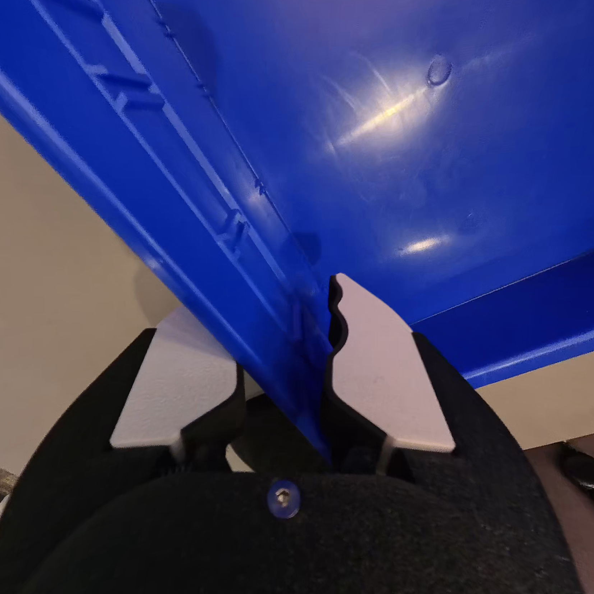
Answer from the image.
How far does point (409, 157) lie from the point of view of this shot? Give it in meters.
The camera is 0.144 m from point (409, 157).
What's the length of the vector from point (237, 142) to point (492, 307)? Give it in meters.
I'd say 0.171 m.
Give the 3D distance separating point (264, 244) and point (190, 227). Give it in meters.
Estimated: 0.045 m.
How far away from the viewer does point (237, 142) sit? Give it in meters.
0.134 m or so.
What's the depth of point (190, 227) in this frame? Give it in meters.
Looks like 0.076 m.
Give me the range from the camera to point (492, 307). Give it in meters.
Somewhere near 0.179 m.
